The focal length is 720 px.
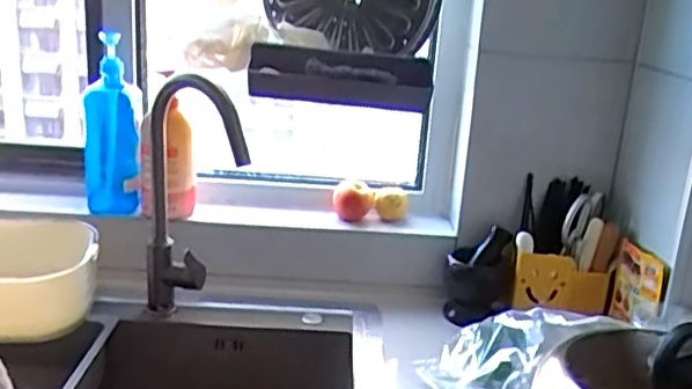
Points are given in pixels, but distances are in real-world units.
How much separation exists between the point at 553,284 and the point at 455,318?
0.555 ft

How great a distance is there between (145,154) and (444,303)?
56.4 cm

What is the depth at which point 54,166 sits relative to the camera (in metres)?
1.40

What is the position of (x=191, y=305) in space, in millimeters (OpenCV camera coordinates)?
(-244, 175, 1141)

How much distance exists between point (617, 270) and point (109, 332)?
2.570ft

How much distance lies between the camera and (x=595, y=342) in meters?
0.76

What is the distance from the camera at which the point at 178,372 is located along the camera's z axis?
1.12m

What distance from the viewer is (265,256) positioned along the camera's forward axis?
4.000 ft

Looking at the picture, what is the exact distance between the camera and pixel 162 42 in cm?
122.4

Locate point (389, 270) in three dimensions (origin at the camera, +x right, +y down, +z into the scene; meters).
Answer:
(0.075, 0.131, 1.250)

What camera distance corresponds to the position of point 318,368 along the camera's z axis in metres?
1.15

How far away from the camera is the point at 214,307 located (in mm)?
1149

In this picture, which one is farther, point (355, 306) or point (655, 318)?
point (355, 306)

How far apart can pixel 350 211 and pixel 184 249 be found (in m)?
0.29

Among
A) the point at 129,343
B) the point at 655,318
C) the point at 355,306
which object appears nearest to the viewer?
the point at 655,318

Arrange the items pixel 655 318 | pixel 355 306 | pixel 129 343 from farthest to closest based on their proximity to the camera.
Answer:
pixel 355 306
pixel 129 343
pixel 655 318

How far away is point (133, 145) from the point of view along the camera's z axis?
47.64 inches

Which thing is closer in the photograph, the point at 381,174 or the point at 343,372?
the point at 343,372

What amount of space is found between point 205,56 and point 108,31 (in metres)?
0.18

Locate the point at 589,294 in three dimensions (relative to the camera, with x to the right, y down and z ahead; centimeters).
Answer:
(38.6, 15.9, 114.3)

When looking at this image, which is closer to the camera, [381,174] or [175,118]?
[175,118]

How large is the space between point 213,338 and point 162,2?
1.896 feet

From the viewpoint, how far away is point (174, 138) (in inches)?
46.30
